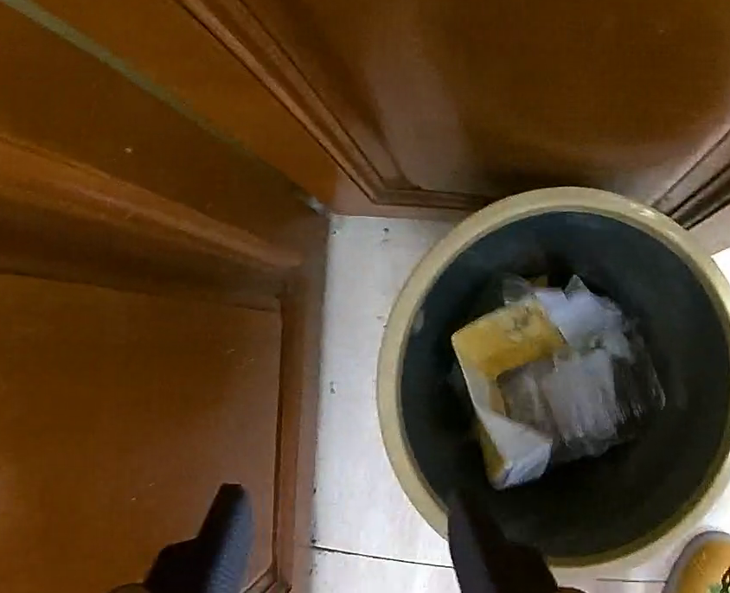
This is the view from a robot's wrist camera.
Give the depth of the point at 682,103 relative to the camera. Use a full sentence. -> Along the camera's viewing axis, the point at 682,103 is 20.9 cm out.
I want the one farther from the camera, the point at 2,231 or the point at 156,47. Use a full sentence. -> Depth comparison of the point at 2,231 and the point at 156,47: the farther is the point at 156,47.
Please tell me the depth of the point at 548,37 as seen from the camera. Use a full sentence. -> From where the picture was taken, the point at 548,37 is about 19.3 cm away.
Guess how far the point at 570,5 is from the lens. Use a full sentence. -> The distance between the lens and the point at 570,5 is 16.7 cm.
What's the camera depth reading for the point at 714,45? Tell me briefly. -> The point at 714,45 sits 15.8 cm from the camera.
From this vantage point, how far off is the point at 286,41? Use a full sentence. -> The distance between the lens and the point at 286,41 is 22.1 cm.
